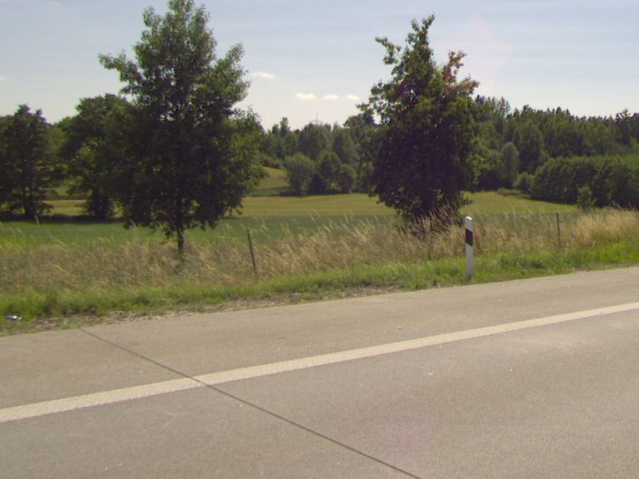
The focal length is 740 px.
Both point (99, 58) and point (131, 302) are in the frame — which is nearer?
point (131, 302)

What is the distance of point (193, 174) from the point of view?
22.1m

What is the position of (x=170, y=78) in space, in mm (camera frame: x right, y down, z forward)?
(-4357, -4608, 22139)

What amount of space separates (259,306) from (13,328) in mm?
3070

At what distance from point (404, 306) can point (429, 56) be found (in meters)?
20.7

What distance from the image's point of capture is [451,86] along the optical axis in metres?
28.4

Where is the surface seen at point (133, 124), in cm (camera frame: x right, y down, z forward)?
(-529, -319, 2160)

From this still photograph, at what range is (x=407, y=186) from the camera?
92.1ft

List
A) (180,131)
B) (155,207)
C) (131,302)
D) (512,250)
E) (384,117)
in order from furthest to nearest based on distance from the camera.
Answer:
(384,117)
(180,131)
(155,207)
(512,250)
(131,302)

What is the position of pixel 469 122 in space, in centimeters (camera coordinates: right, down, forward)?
(565, -420, 2728)

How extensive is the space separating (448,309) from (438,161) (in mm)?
18563

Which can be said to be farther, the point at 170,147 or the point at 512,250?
the point at 170,147

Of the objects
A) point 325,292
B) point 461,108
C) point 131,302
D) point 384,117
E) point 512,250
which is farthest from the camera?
point 384,117

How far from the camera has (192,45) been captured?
2343 centimetres

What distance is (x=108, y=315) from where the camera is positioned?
9744 mm

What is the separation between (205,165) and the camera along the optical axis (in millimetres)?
23047

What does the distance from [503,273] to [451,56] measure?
1688 cm

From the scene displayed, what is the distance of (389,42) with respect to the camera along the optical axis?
1153 inches

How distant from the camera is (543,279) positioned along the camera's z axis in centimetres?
1243

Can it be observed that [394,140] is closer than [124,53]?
No

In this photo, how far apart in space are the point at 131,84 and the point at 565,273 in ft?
47.2

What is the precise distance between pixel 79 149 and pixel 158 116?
2.50 meters

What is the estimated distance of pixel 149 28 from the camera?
23145mm
